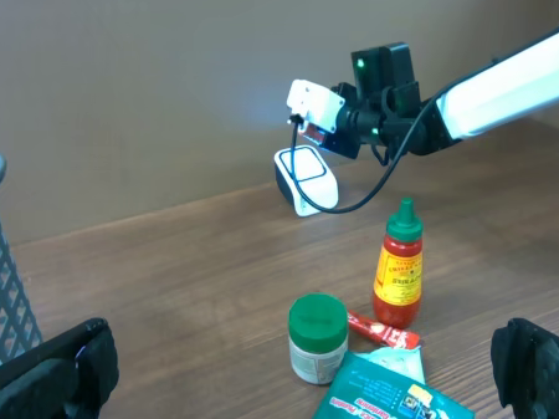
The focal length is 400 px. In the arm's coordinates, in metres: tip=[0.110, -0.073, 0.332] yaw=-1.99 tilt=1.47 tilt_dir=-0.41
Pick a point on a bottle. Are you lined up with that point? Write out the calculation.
Bottle: at (399, 274)
Spot straight below the gripper: below the picture
Gap right in the picture ≈ 0.094 m
Gap up in the picture ≈ 0.289 m
Picture right, in the arm's axes = (cos(yaw), sin(yaw)) = (cos(-1.99), sin(-1.99)) = (-0.407, -0.913)
Picture up, in the arm's axes = (-sin(yaw), cos(yaw)) = (0.913, -0.407)
Move = gap right · picture right + gap up · picture up = 0.094 · (-0.407, -0.913) + 0.289 · (0.913, -0.407) = (0.226, -0.203) m
Goal = tip + move = (0.110, -0.073) + (0.226, -0.203) = (0.336, -0.276) m
Length of the move = √(0.226² + (-0.203)²) = 0.304 m
Lined up (within 0.02 m)? 0.304 ≥ 0.02, so no
